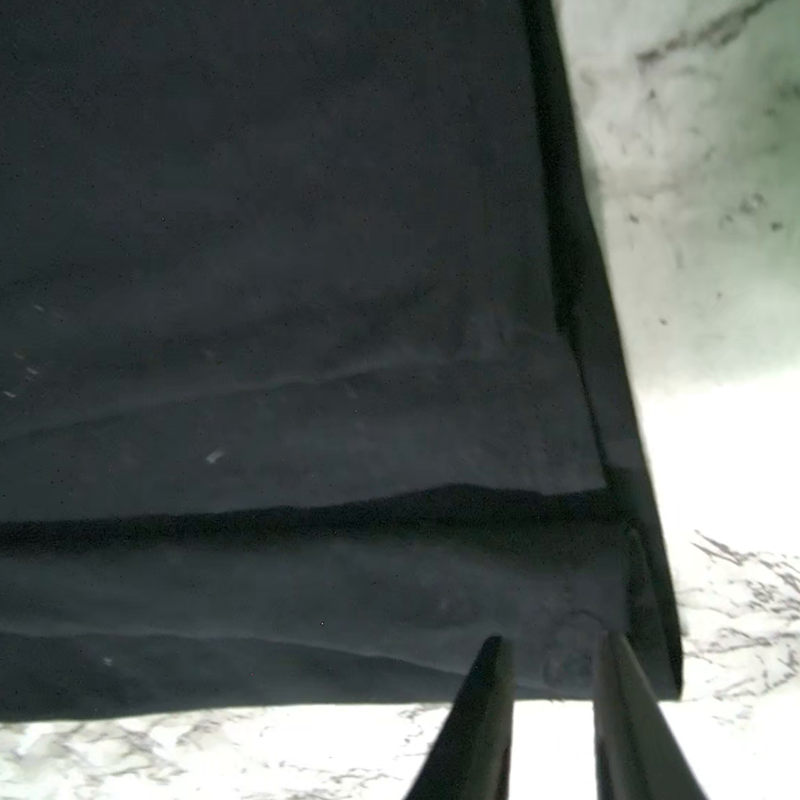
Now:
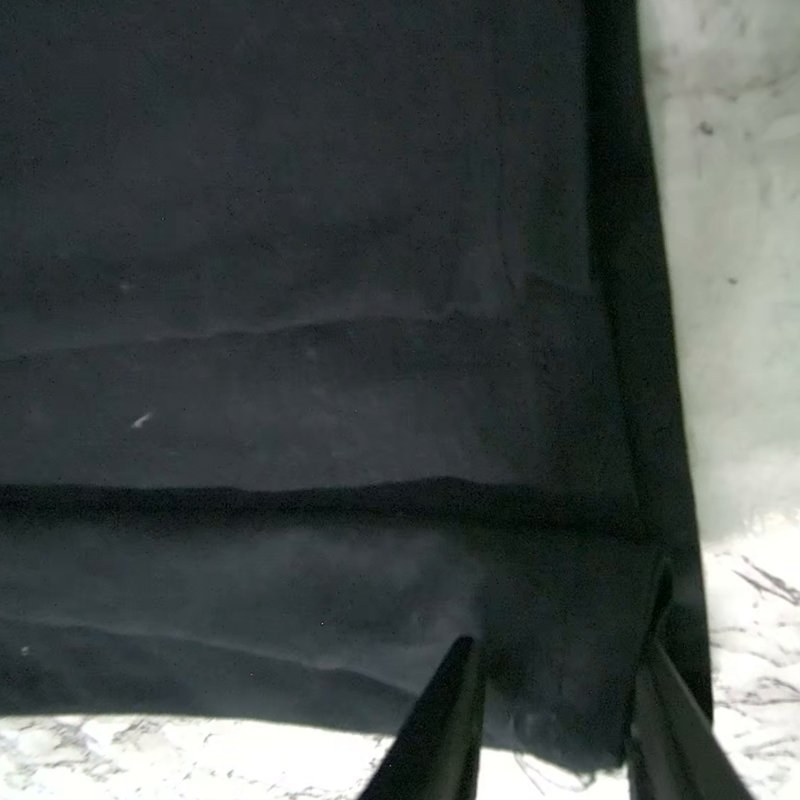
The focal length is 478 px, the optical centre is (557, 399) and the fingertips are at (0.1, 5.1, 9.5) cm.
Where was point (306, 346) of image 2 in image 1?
[348, 390]
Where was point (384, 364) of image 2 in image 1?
[410, 400]
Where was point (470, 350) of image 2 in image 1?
[475, 386]
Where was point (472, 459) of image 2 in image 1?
[480, 468]
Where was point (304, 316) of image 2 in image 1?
[350, 367]
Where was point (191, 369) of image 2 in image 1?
[256, 413]
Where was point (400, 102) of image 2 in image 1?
[415, 214]
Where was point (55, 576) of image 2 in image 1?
[148, 590]
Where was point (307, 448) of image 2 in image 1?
[349, 469]
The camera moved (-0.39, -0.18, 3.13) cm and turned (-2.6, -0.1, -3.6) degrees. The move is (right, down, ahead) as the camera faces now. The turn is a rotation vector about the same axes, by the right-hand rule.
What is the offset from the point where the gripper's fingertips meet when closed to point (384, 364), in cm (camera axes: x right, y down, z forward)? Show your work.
Same point in image 1: (410, 400)
Lens distortion: small
Without the rotation = (410, 400) rotated by (2.6, 0.1, 3.6) degrees = (412, 369)
Parallax in x = 412 - 384 = 28 px
Pixels from centre = 412 - 557 = -145 px
Depth = (focal length * move right - pixels from centre * move ahead) / parallax = (478 * (-0.39) - (-145) * 3.13) / 28 = (-186.42 - (-453.85)) / 28 = 267.43 / 28 = 9.6 cm
Right of the camera = (x - centre x) * depth / focal length = (384 - 557) * 9.6 / 478 = -3.5 cm
Down from the camera = (y - centre y) * depth / focal length = (364 - 399) * 9.6 / 478 = -0.7 cm
From the fingertips = (right, down, depth) - fingertips = (-3.5, -0.7, 9.6) - (0.1, 5.1, 9.5) = (-3.6, -5.8, 0.1) cm
Between the fingers? no
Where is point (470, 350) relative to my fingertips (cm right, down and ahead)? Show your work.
Same point in image 1: (475, 386)
Lens distortion: small
Without the rotation = (475, 386) rotated by (2.6, 0.1, 3.6) degrees = (477, 359)
Parallax in y = 359 - 350 = 9 px, too small to triangulate
Depth: about 9.1 cm
Right of the camera = (x - centre x) * depth / focal length = (470 - 557) * 9.1 / 478 = -1.7 cm
Down from the camera = (y - centre y) * depth / focal length = (350 - 399) * 9.1 / 478 = -0.9 cm
From the fingertips = (right, down, depth) - fingertips = (-1.7, -0.9, 9.1) - (0.1, 5.1, 9.5) = (-1.8, -6.0, -0.4) cm
Between the fingers? no
